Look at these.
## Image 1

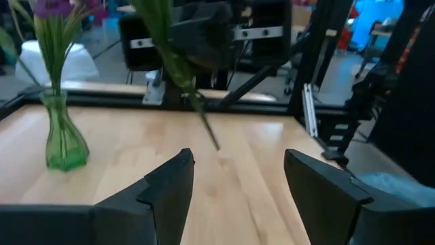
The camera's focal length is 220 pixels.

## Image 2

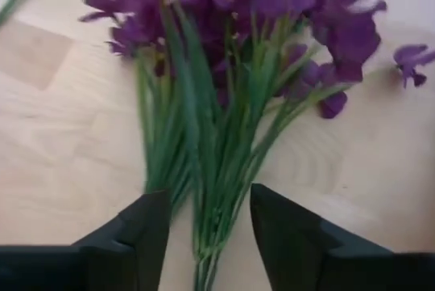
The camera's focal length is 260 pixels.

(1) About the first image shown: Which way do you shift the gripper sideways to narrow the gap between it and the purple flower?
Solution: left
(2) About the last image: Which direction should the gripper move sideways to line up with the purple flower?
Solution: right
